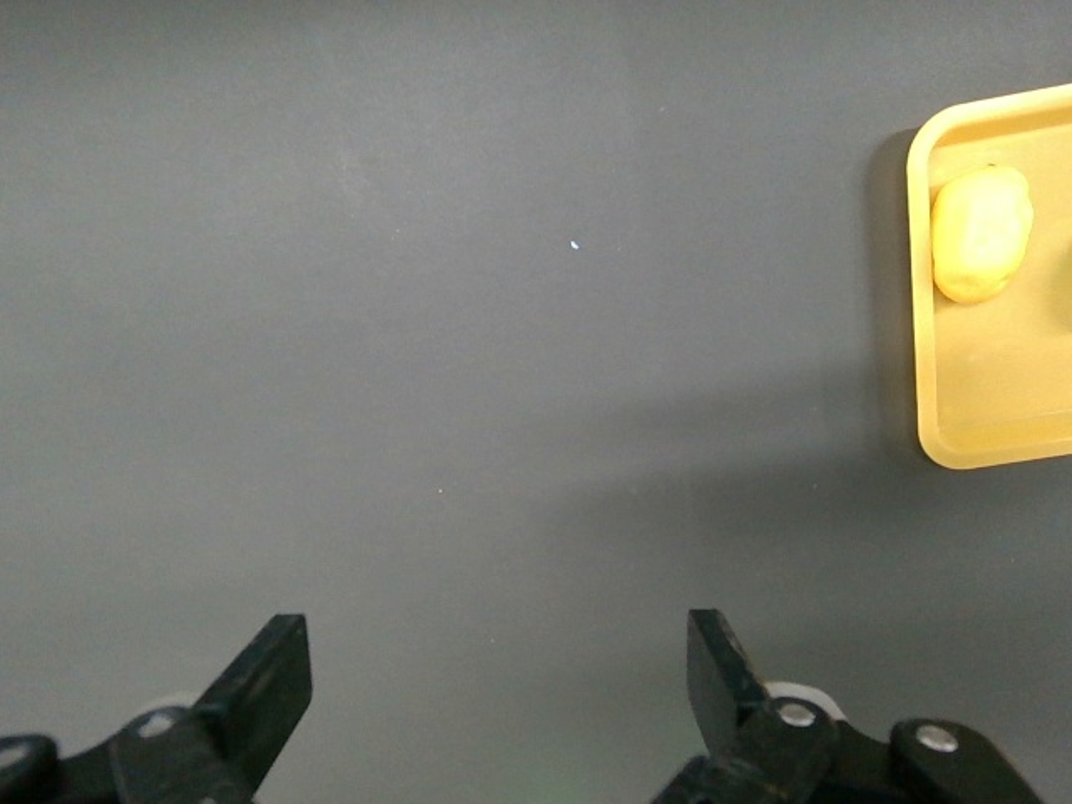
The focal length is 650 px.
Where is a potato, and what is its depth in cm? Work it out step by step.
Location: (980, 233)
Edge pixels: (983, 170), (983, 302)
Span in the image = 302 - 170 = 132 px
Actual span ~ 9.1 cm
Depth = focal length * actual span / span in the image = 650 * 9.1 / 132 = 44.8 cm
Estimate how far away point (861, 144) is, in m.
0.472
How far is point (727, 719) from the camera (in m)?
0.118
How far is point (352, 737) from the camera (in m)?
0.600
